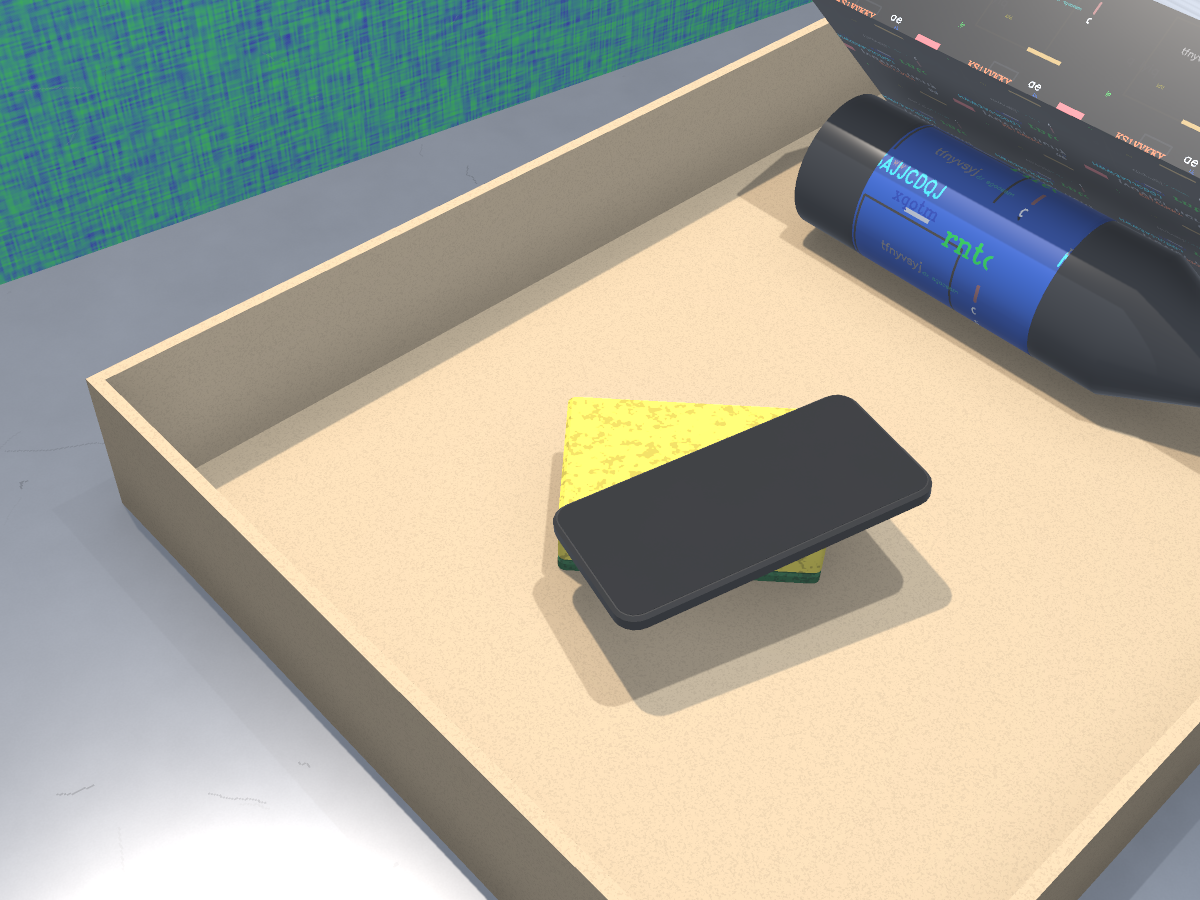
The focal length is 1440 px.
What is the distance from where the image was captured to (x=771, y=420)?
0.618 metres

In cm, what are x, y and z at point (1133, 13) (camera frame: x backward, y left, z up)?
(-62.3, -23.1, 18.9)

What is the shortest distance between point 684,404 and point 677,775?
17.3 cm

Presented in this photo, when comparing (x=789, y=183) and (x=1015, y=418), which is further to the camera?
(x=789, y=183)

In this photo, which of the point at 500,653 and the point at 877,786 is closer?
the point at 877,786

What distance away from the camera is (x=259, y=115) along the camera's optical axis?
90.2 cm

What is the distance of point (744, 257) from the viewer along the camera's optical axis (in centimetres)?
78.3

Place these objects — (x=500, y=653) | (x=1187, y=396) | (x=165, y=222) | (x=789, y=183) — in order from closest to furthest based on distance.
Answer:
(x=500, y=653) < (x=1187, y=396) < (x=789, y=183) < (x=165, y=222)

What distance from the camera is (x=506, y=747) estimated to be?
1.829 feet

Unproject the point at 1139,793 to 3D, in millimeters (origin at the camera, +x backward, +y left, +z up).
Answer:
(-479, -179, -114)

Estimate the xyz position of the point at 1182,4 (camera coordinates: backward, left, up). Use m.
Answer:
(-1.003, -0.405, 0.310)

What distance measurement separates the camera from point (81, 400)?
691 mm

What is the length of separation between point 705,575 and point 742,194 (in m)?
0.333

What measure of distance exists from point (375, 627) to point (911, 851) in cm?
23.0

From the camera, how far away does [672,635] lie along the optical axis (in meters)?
0.599

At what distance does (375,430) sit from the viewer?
2.227 feet

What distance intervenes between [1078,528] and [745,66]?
1.026ft

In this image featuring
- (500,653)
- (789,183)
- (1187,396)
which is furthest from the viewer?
(789,183)

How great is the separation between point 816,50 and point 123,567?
48.0 centimetres

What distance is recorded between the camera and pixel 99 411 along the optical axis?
60.0cm

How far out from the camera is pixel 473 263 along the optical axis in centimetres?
71.7

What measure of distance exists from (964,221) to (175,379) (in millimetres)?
379

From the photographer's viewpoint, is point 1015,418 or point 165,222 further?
point 165,222
